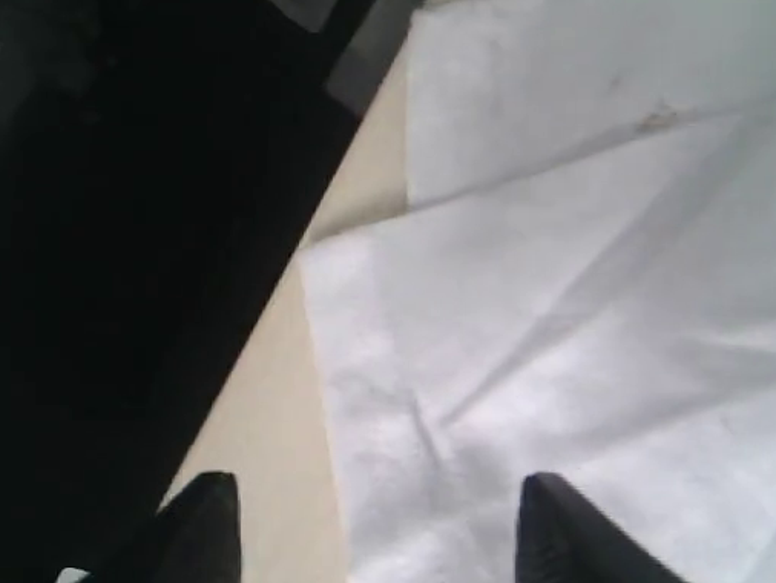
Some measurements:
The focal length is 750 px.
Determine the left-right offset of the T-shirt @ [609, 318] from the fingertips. Measured left/right from the fingertips, the T-shirt @ [609, 318] sits 2.0 inches right.
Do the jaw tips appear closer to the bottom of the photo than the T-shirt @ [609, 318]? Yes.
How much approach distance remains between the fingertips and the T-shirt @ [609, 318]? Only counting the approach direction, the T-shirt @ [609, 318] is forward of the fingertip plane by 2.0 inches.
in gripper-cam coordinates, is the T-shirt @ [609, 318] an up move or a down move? In the wrist camera frame, the gripper points at the T-shirt @ [609, 318] by going up.
